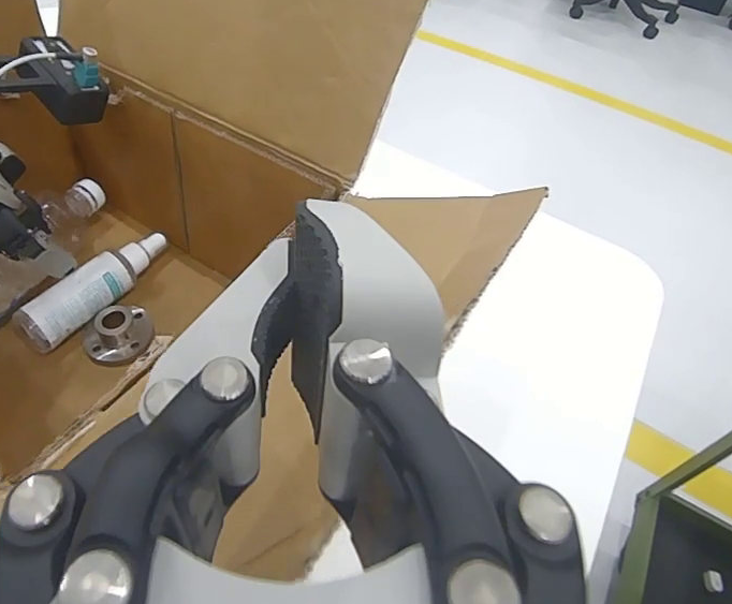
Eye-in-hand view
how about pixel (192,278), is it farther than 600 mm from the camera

no

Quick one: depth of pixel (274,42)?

approximately 318 mm

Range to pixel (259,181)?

approximately 365 mm

